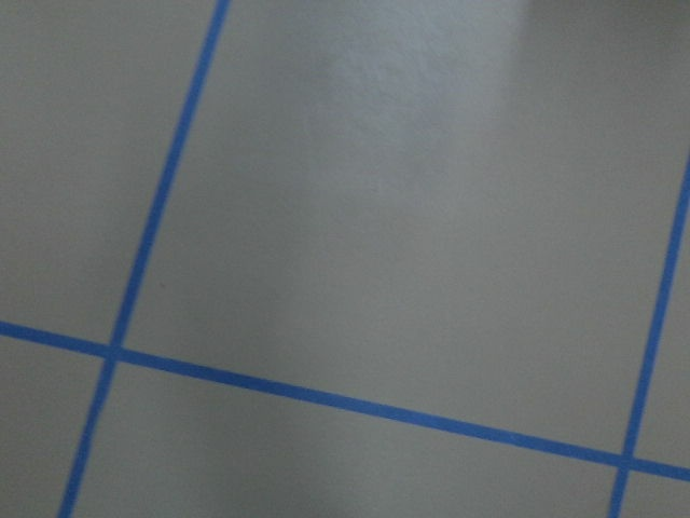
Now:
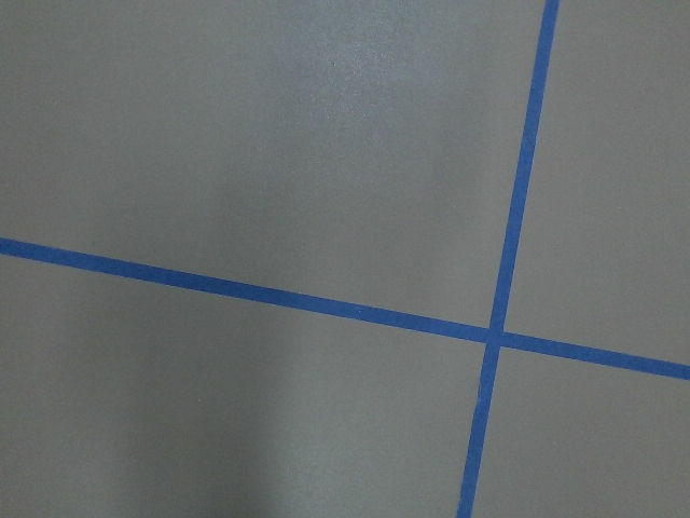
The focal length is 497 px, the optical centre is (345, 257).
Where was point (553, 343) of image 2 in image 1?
[679, 472]
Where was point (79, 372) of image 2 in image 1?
[280, 486]
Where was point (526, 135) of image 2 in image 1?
[662, 290]
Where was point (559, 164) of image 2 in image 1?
[688, 316]
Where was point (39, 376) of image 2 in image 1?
[247, 488]
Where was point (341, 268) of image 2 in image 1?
[500, 402]
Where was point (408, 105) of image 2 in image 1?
[561, 262]
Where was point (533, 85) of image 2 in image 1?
[668, 247]
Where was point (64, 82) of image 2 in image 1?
[275, 238]
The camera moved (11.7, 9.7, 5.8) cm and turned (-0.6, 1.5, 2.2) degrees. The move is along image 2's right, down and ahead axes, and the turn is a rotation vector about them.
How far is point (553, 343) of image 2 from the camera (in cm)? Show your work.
In image 1: (679, 472)
Lens distortion: small
Without the rotation = (679, 472) rotated by (0.6, -1.5, -2.2) degrees = (667, 450)
Parallax in x = 667 − 553 = 114 px
Pixels from centre = 667 − 345 = 322 px
Depth = (focal length × move right − pixels from centre × move ahead) / parallax = (497 × 11.7 − 322 × 5.8) / 114 = (5814.9 − 1867.6) / 114 = 3947.3 / 114 = 34.6 cm
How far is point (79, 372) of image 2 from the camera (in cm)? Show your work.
In image 1: (280, 486)
Lens distortion: small
Without the rotation = (280, 486) rotated by (0.6, -1.5, -2.2) degrees = (276, 483)
Parallax in x = 276 − 79 = 197 px
Pixels from centre = 276 − 345 = -69 px
Depth = (focal length × move right − pixels from centre × move ahead) / parallax = (497 × 11.7 − (-69) × 5.8) / 197 = (5814.9 − (-400.2)) / 197 = 6215.1 / 197 = 31.5 cm
